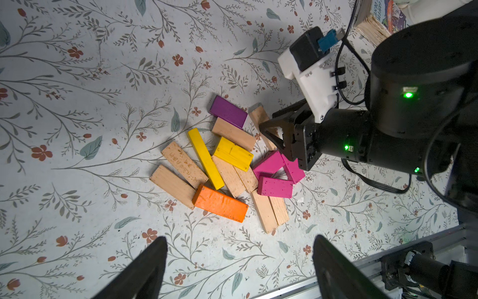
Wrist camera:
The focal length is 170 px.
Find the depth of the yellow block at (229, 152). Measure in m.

Looks like 0.255 m.

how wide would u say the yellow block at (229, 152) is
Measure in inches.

It measures about 1.1 in.

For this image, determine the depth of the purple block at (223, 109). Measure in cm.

I'd say 26.9 cm.

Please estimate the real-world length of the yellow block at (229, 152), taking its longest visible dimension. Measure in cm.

I'd put the yellow block at (229, 152) at 5.8 cm.

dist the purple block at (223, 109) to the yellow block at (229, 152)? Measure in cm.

The distance is about 6.6 cm.

